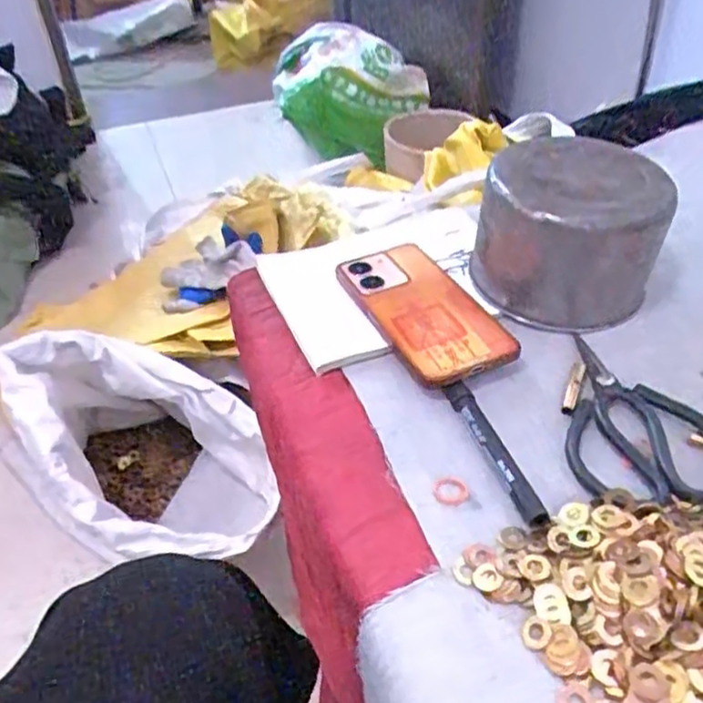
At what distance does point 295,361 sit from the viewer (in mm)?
494

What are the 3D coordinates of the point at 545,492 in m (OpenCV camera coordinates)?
(0.113, 0.082, 0.403)

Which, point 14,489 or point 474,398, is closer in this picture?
point 474,398

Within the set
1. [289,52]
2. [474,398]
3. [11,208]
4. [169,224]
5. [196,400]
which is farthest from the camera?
[289,52]

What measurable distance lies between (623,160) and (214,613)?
1.295 feet

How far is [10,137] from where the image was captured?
965 mm

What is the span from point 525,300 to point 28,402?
1.604ft

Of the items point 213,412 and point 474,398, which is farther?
point 213,412

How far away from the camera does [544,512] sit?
15.56 inches

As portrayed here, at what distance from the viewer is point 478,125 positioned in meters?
0.863

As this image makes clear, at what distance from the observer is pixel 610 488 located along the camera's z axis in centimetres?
40.1

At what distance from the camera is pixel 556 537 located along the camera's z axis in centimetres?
38.5

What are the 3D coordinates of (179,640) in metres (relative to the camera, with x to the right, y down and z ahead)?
(-0.092, 0.156, 0.371)

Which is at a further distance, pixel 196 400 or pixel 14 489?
pixel 14 489

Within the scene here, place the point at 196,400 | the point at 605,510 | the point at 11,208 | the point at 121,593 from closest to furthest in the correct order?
the point at 121,593 < the point at 605,510 < the point at 196,400 < the point at 11,208

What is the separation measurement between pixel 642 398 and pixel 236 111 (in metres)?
1.172

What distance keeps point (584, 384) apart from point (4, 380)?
1.767 ft

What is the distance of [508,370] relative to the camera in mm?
481

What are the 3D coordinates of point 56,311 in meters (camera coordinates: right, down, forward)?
(-0.444, -0.060, 1.041)

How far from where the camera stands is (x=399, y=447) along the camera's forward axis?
43.9 centimetres

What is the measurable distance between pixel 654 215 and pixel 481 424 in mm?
185

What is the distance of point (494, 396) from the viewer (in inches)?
18.13

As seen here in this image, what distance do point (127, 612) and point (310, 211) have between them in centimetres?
72.7
